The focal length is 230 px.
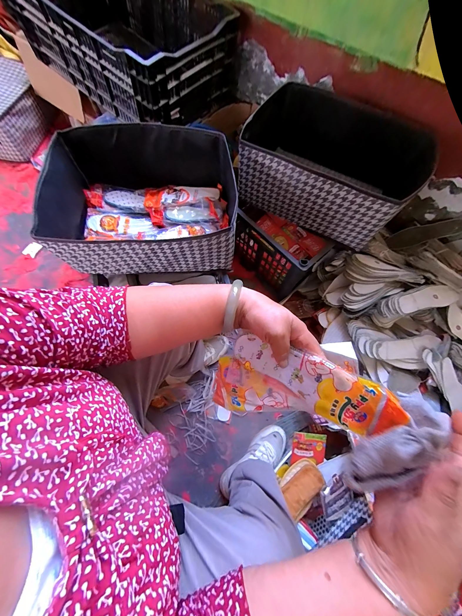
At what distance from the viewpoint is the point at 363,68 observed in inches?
25.33

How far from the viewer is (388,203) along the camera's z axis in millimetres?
509

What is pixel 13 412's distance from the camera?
17.7cm

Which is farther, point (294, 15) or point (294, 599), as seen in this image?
point (294, 15)

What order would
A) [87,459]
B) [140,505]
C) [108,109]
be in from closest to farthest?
[87,459] < [140,505] < [108,109]

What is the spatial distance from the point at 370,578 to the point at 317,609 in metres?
0.054

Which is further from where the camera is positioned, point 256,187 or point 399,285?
point 399,285

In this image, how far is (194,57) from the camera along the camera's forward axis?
2.174ft

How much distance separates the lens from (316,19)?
62.8cm

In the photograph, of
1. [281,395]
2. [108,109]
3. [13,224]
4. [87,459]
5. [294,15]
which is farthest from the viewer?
[13,224]

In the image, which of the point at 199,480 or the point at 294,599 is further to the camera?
the point at 199,480

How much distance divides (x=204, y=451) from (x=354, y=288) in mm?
701

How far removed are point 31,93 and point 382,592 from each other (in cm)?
194.8

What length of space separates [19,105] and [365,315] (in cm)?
183.2

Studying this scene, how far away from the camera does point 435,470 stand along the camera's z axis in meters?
0.195

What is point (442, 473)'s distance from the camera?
0.623ft

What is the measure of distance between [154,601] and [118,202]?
788 millimetres

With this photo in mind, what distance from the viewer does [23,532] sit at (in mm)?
151

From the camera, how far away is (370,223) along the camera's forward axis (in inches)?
22.16

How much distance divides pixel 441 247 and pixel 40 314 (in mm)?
1109

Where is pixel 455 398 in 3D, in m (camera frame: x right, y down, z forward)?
(0.637, 0.259, 0.647)

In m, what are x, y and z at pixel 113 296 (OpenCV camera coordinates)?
(-0.155, -0.014, 0.299)

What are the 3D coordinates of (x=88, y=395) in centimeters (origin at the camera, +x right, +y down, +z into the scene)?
(-16.2, 9.9, 25.8)
